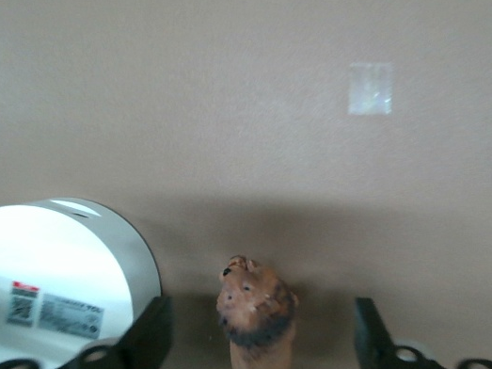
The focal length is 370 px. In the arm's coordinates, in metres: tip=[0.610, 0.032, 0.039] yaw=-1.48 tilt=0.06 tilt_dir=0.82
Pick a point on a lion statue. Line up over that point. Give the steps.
Lion statue: pixel (257, 319)
Going straight down, the gripper lands at: (263, 310)
Gap right in the image ≈ -0.001 m
Gap up in the image ≈ 0.004 m
Image right, in the arm's axes = (cos(yaw), sin(yaw)) = (cos(-1.48), sin(-1.48)) = (0.091, -0.996)
Image up, in the arm's axes = (-sin(yaw), cos(yaw)) = (0.996, 0.091)
Move = gap right * image right + gap up * image up = -0.001 * (0.091, -0.996) + 0.004 * (0.996, 0.091) = (0.004, 0.001) m
Target = tip + move = (0.610, 0.032) + (0.004, 0.001) = (0.614, 0.033) m
Distance to move = sqrt(0.004^2 + 0.001^2) = 0.004 m
Already lined up (within 0.02 m)? 0.004 < 0.02, so yes
